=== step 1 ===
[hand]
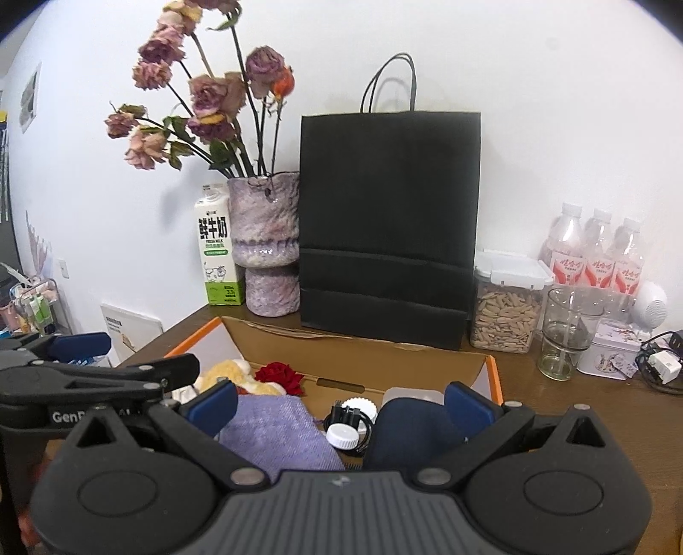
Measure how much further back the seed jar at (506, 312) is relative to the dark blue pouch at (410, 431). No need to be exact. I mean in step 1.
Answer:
19 centimetres
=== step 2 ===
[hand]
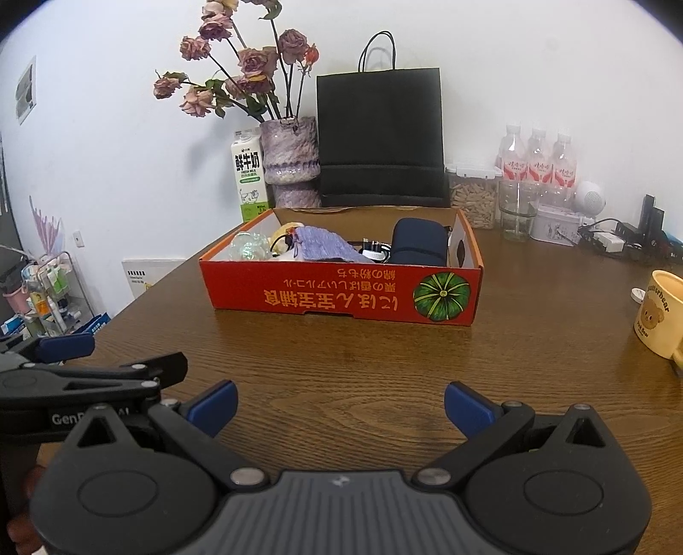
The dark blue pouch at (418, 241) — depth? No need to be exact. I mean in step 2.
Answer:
38 centimetres
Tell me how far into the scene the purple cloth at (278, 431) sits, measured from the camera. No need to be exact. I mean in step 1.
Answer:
26 centimetres
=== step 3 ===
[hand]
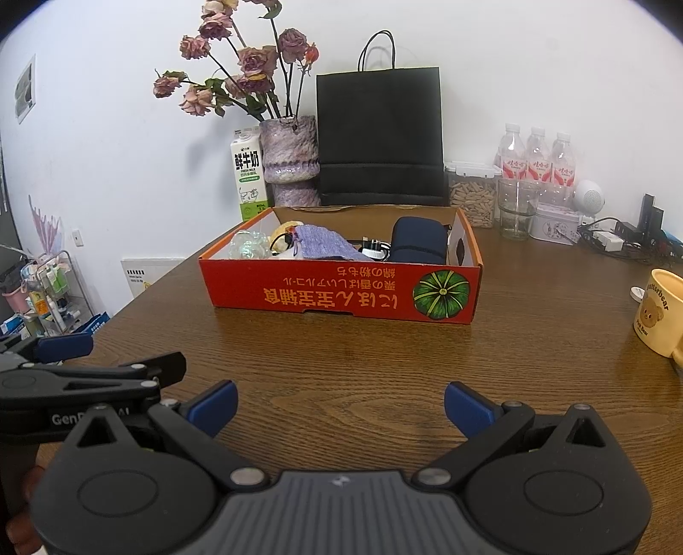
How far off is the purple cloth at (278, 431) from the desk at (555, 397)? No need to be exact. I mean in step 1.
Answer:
34 centimetres
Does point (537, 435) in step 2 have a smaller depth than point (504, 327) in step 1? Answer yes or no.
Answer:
yes
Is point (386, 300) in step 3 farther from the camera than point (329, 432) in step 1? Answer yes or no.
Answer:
yes
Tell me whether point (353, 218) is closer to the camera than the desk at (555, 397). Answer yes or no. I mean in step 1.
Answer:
no
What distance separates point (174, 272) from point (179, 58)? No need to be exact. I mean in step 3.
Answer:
72 centimetres
